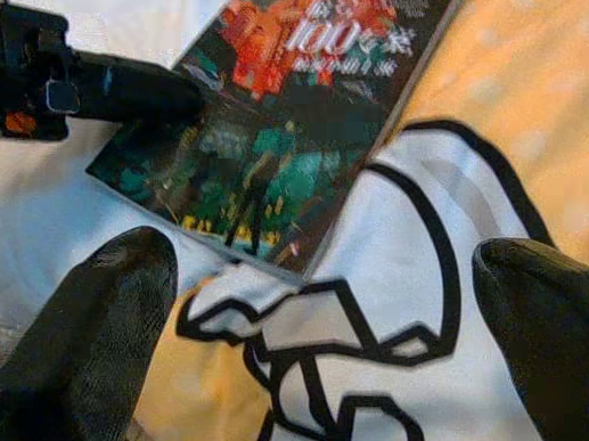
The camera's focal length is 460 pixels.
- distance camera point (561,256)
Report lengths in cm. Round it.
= 8
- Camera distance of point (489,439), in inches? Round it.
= 6
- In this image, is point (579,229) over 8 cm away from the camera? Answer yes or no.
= yes
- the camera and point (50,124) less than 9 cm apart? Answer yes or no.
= no
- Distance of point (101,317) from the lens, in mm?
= 67
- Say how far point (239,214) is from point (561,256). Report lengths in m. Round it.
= 0.16
